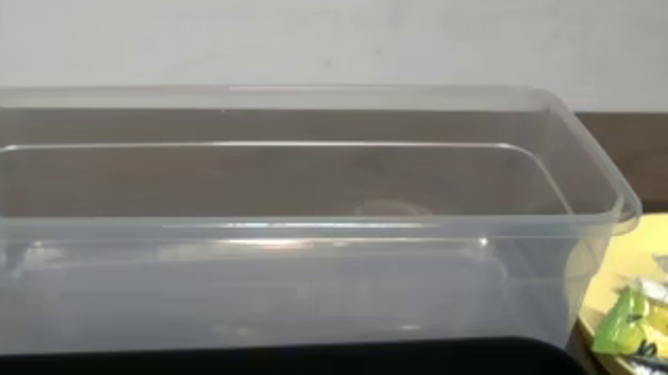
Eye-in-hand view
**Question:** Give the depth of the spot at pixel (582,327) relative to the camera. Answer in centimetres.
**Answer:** 33.6 cm.

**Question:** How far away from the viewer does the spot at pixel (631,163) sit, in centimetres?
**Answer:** 54.1 cm.

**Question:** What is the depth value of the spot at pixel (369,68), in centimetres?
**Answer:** 59.8 cm.

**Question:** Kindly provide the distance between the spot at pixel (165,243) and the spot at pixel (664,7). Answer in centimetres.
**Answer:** 49.8 cm.

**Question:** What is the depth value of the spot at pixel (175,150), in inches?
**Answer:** 15.3 in.

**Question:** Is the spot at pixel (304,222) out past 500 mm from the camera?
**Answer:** No.

